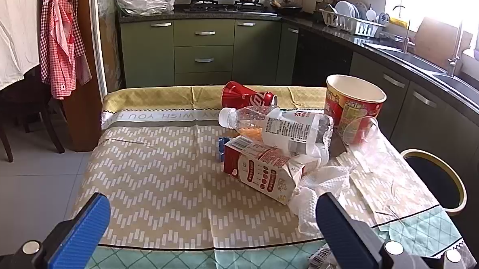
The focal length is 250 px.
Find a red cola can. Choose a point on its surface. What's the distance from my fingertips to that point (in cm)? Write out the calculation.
Where the fingertips would meet: pixel (211, 191), depth ≈ 13.1 cm
Red cola can: pixel (235, 96), depth ≈ 50.6 cm
Forward = object depth − fingertip depth = 50.6 − 13.1 = 37.5 cm
Right of the fingertips ≈ 4.9 cm
Down from the fingertips ≈ -9.7 cm
Distance = √(forward² + right² + down²) = √(37.5² + 4.9² + (-9.7)²) = 39.0 cm
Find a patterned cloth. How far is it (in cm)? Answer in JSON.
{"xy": [63, 59], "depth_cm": 109.1}
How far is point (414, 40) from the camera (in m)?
1.059
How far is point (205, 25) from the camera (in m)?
1.763
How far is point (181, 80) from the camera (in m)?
1.968
